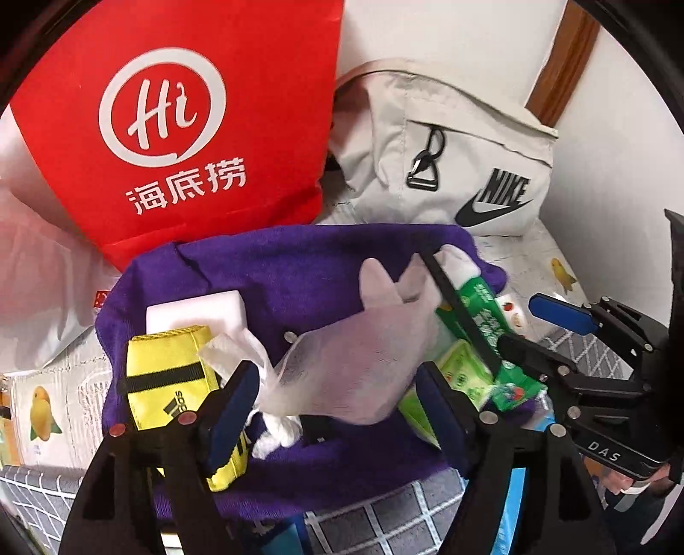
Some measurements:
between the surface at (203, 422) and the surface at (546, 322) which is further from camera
The surface at (546, 322)

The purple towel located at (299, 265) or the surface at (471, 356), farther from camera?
The purple towel located at (299, 265)

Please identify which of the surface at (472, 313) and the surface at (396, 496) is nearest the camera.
The surface at (396, 496)

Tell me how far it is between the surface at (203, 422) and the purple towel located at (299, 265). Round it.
Around 18 cm

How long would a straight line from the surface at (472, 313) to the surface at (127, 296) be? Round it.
Around 30 cm

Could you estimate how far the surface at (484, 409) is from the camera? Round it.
Around 19 cm

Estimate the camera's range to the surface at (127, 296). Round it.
Around 17 cm

